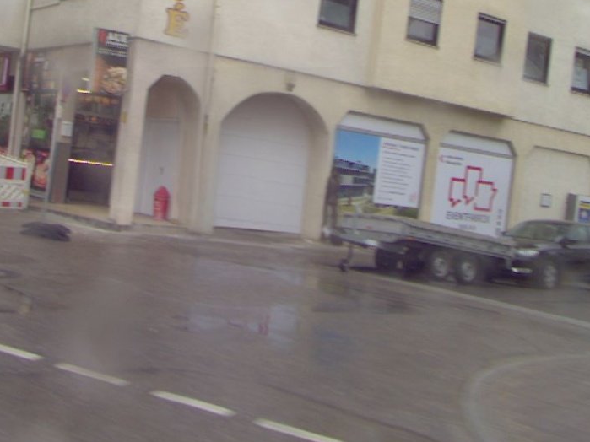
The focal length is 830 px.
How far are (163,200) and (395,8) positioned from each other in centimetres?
712

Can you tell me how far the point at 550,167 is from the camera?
24926mm

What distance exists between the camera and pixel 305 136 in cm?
1907

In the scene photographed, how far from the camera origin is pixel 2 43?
2003 cm

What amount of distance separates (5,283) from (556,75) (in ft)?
65.1

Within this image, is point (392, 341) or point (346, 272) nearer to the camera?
point (392, 341)

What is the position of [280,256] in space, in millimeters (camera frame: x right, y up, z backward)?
(-324, -656, -16684)

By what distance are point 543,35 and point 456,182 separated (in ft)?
16.8

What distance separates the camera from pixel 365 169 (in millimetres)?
20361

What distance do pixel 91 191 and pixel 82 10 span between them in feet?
27.8

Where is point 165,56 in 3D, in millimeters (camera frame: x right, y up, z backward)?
(-2603, 3171, -16359)

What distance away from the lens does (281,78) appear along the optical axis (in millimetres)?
18299

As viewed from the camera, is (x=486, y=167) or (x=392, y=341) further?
(x=486, y=167)

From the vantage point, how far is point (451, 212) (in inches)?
886

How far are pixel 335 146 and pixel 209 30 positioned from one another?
14.3 feet

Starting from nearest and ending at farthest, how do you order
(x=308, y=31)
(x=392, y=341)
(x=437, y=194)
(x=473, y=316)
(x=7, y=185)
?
1. (x=392, y=341)
2. (x=473, y=316)
3. (x=7, y=185)
4. (x=308, y=31)
5. (x=437, y=194)

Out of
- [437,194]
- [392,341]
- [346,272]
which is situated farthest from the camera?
[437,194]

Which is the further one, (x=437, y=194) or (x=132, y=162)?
(x=437, y=194)

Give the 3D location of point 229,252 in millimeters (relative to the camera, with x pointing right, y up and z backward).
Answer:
(-1286, -578, -15863)

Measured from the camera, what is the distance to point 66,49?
733 inches

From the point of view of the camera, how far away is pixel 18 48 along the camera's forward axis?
20.3 m

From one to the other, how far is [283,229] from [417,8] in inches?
244

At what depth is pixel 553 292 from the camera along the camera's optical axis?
17697 mm
